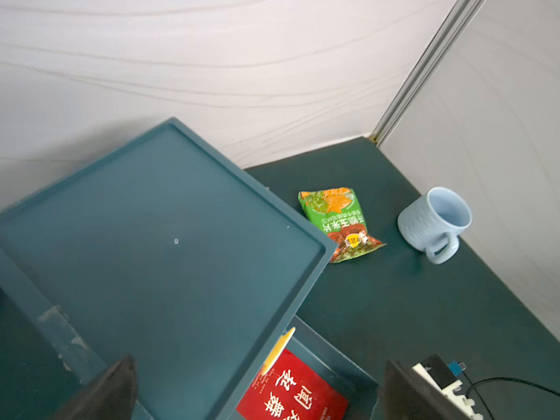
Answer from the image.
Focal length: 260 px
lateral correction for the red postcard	right 4.1 centimeters
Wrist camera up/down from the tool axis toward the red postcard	down
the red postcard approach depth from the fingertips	15.4 centimeters
